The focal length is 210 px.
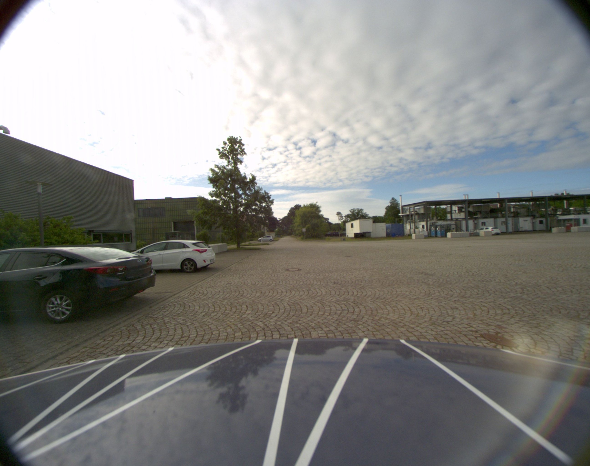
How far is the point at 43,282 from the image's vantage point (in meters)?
3.78

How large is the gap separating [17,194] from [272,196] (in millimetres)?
19763

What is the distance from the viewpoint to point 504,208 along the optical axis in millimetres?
42284

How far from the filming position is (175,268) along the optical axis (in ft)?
30.9

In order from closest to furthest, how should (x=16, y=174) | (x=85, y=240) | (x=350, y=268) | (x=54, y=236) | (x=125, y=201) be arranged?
(x=350, y=268) → (x=54, y=236) → (x=85, y=240) → (x=16, y=174) → (x=125, y=201)

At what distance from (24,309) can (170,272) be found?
5.92 m

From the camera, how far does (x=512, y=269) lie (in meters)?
8.61

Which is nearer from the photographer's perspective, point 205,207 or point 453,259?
point 453,259

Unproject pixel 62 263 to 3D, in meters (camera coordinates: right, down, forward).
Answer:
(-4.50, 0.55, 3.99)

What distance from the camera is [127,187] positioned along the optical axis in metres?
23.5

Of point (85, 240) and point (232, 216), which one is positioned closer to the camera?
point (85, 240)

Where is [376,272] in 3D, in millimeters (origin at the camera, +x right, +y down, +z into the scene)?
(3574, 1662, 9227)

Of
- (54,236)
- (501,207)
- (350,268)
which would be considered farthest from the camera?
(501,207)

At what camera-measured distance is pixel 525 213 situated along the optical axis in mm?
44209

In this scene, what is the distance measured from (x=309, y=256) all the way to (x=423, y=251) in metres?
9.00

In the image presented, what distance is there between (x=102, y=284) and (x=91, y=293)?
0.70 ft

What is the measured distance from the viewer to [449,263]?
10736 millimetres

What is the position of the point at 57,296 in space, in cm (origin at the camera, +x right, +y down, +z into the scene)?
(-467, 120, 405)

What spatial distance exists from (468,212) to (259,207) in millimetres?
48843

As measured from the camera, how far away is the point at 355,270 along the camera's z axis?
9949 millimetres

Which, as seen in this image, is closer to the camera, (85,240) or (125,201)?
(85,240)

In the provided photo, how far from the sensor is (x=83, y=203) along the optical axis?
60.4ft

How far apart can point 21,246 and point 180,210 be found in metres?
37.5
